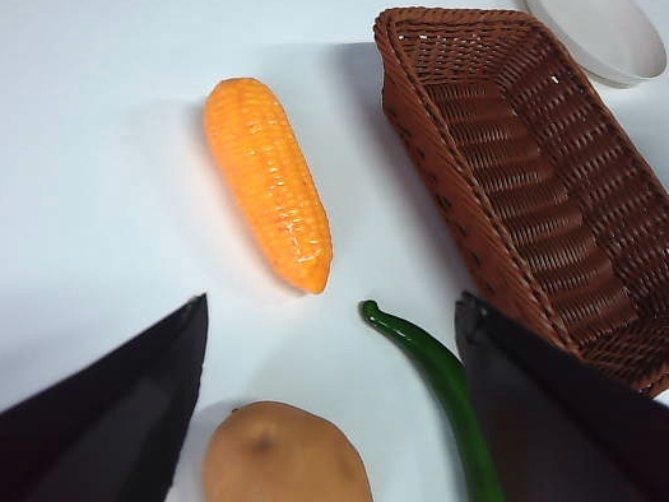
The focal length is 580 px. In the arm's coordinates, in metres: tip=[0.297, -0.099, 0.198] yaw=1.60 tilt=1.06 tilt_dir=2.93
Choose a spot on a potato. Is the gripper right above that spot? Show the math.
Potato: pixel (274, 451)
Spot straight below the gripper: (197, 455)
Offset right in the picture ≈ 0.024 m
Offset up in the picture ≈ -0.002 m
Picture right, in the arm's axes = (cos(yaw), sin(yaw)) = (cos(1.60), sin(1.60)) = (-0.029, 1.000)
Picture up, in the arm's axes = (-sin(yaw), cos(yaw)) = (-1.000, -0.029)
Move = offset right × picture right + offset up × picture up = 0.024 × (-0.029, 1.000) + (-0.002) × (-1.000, -0.029) = (0.001, 0.024) m
New position = tip + move = (0.297, -0.099) + (0.001, 0.024) = (0.298, -0.075) m
Distance to move = √(0.001² + 0.024²) = 0.024 m
Lined up (within 0.02 m)? 0.024 ≥ 0.02, so no
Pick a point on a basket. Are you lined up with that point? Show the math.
Basket: pixel (574, 240)
Spot straight below the gripper: (197, 455)
Offset right in the picture ≈ 0.258 m
Offset up in the picture ≈ 0.175 m
Picture right, in the arm's axes = (cos(yaw), sin(yaw)) = (cos(1.60), sin(1.60)) = (-0.029, 1.000)
Picture up, in the arm's axes = (-sin(yaw), cos(yaw)) = (-1.000, -0.029)
Move = offset right × picture right + offset up × picture up = 0.258 × (-0.029, 1.000) + 0.175 × (-1.000, -0.029) = (-0.182, 0.253) m
New position = tip + move = (0.297, -0.099) + (-0.182, 0.253) = (0.115, 0.154) m
Distance to move = √((-0.182)² + 0.253²) = 0.312 m
Lined up (within 0.02 m)? 0.312 ≥ 0.02, so no
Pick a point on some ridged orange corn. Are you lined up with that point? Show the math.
Ridged orange corn: pixel (260, 157)
Spot straight below the gripper: (197, 455)
Offset right in the picture ≈ 0.009 m
Offset up in the picture ≈ 0.149 m
Picture right, in the arm's axes = (cos(yaw), sin(yaw)) = (cos(1.60), sin(1.60)) = (-0.029, 1.000)
Picture up, in the arm's axes = (-sin(yaw), cos(yaw)) = (-1.000, -0.029)
Move = offset right × picture right + offset up × picture up = 0.009 × (-0.029, 1.000) + 0.149 × (-1.000, -0.029) = (-0.149, 0.005) m
New position = tip + move = (0.297, -0.099) + (-0.149, 0.005) = (0.148, -0.094) m
Distance to move = √((-0.149)² + 0.005²) = 0.149 m
Lined up (within 0.02 m)? 0.149 ≥ 0.02, so no
